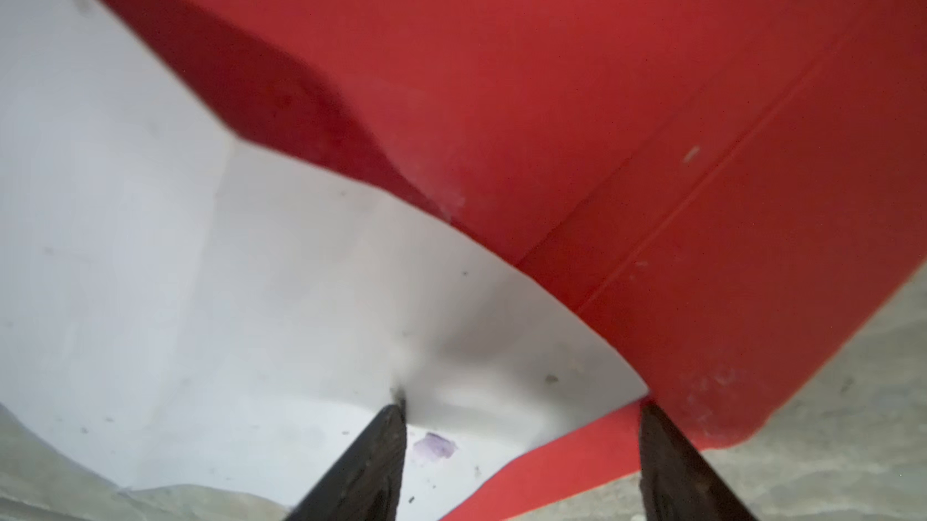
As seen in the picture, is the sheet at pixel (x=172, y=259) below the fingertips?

No.

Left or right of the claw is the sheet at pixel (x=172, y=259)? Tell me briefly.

With the gripper as reference, the sheet at pixel (x=172, y=259) sits to the left.

